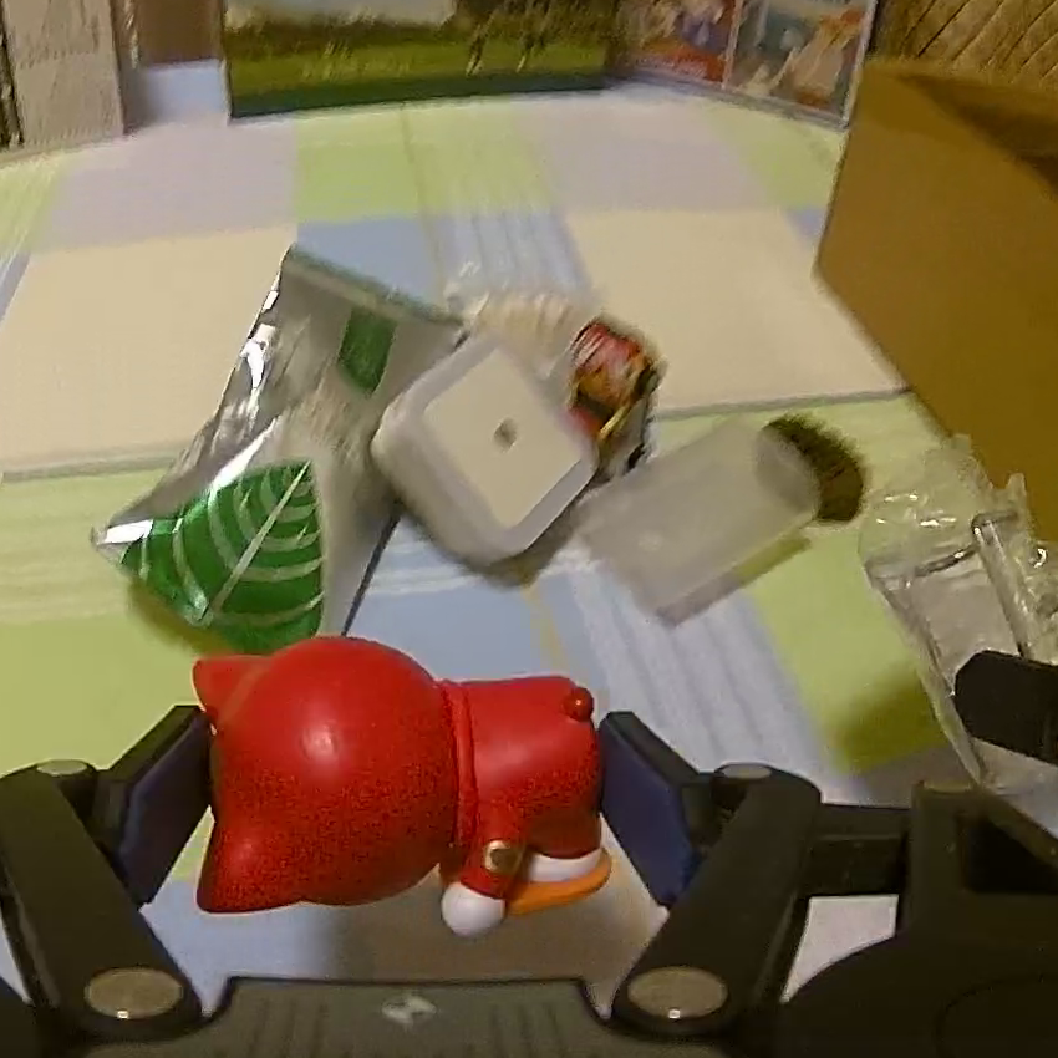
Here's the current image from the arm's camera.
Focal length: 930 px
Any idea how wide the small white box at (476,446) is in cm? Approximately 6.5 cm
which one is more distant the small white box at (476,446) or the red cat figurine The small white box
